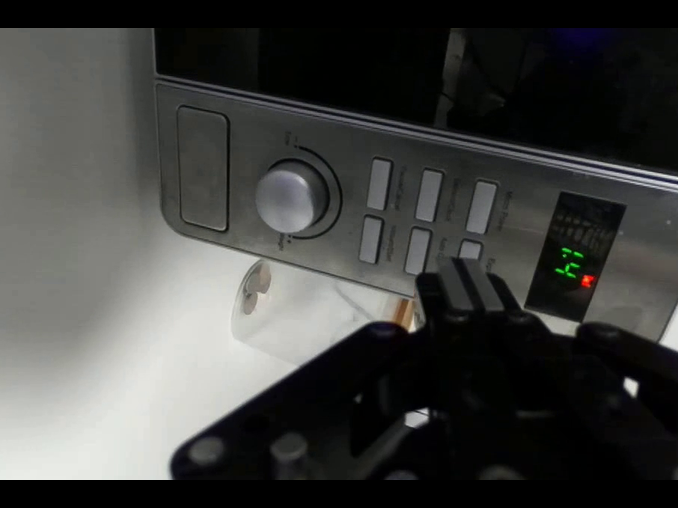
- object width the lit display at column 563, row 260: 0.9 inches
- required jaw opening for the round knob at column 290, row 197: 1.2 inches
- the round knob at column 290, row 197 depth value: 9.4 inches
